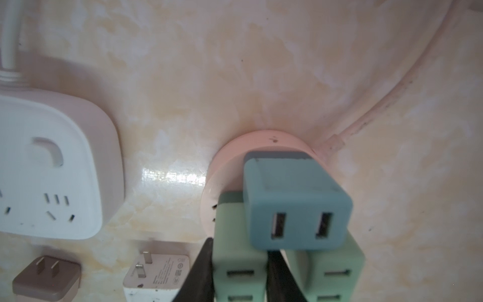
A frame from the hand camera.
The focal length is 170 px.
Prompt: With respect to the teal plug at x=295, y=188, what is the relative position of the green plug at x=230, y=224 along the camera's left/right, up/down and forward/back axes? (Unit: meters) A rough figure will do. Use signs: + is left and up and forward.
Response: [0.03, -0.02, 0.02]

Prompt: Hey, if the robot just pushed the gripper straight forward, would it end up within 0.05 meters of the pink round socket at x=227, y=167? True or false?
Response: True

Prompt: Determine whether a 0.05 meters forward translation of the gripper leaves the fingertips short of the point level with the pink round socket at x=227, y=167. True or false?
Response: False

